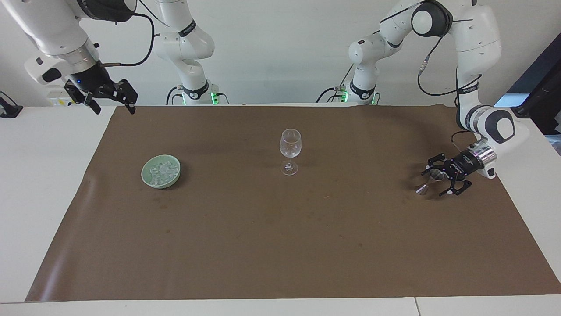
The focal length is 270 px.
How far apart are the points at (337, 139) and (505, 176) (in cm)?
66.3
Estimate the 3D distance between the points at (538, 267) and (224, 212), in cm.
102.9
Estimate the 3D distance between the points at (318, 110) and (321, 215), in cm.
51.6
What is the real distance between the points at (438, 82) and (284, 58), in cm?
114.9
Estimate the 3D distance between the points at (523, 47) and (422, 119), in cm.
122.1
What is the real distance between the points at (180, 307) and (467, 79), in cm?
113.8
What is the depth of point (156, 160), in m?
1.004
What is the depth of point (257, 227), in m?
0.908
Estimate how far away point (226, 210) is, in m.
0.943
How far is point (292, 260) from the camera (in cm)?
84.5
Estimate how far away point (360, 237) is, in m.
0.897
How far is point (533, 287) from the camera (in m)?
0.820
